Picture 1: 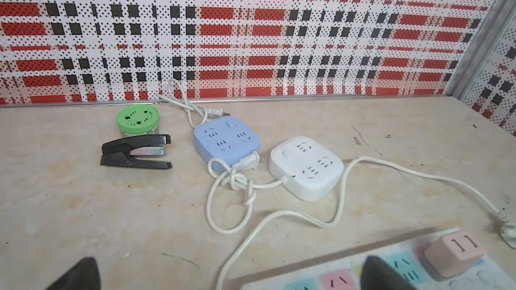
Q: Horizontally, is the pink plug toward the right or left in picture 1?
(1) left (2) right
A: 2
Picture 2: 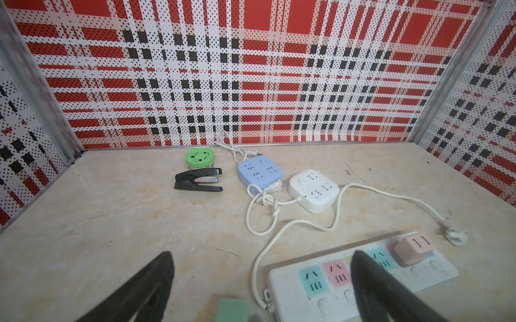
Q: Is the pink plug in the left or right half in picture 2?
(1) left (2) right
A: 2
